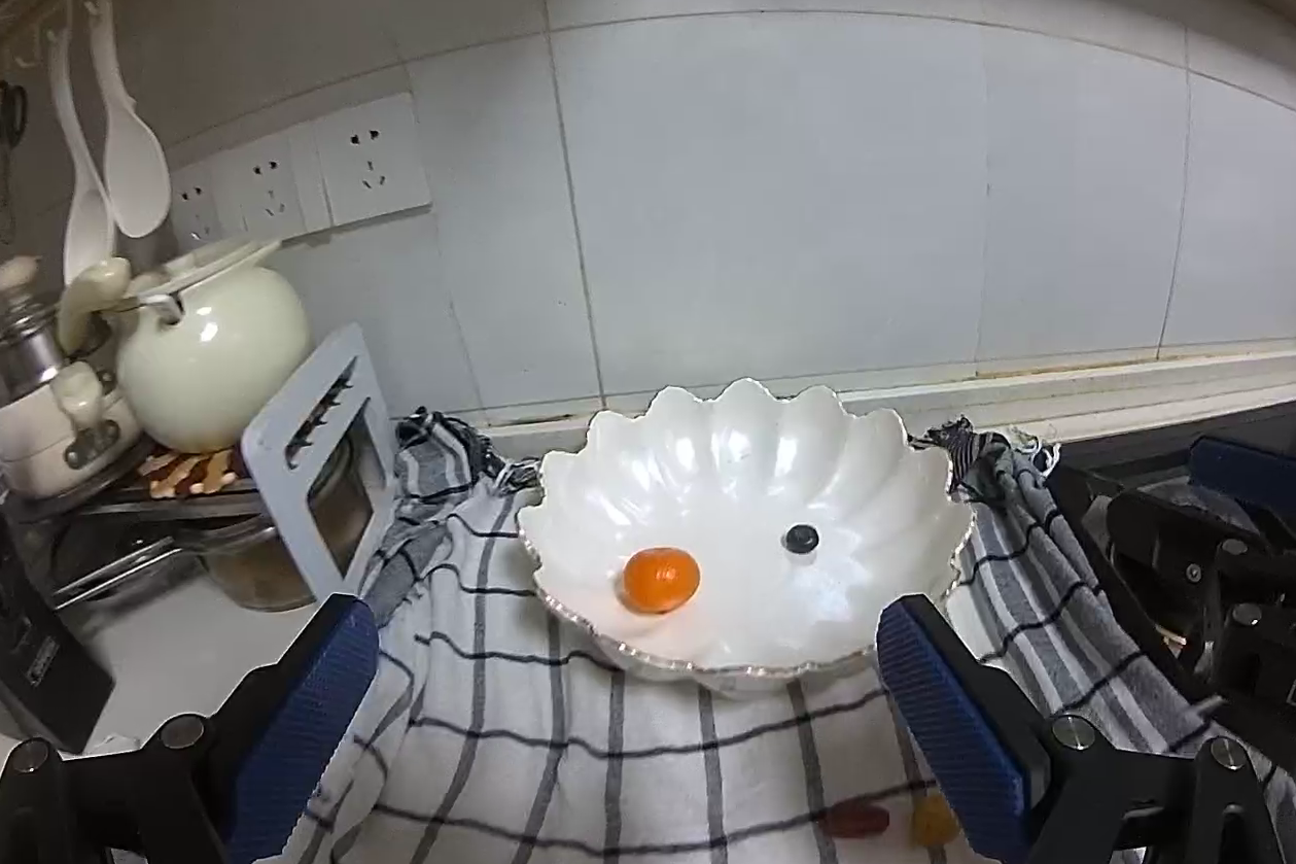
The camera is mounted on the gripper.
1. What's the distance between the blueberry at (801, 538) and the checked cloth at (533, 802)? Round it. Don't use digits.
Twenty-four centimetres
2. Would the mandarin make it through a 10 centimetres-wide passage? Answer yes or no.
Yes
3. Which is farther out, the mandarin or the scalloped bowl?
The scalloped bowl
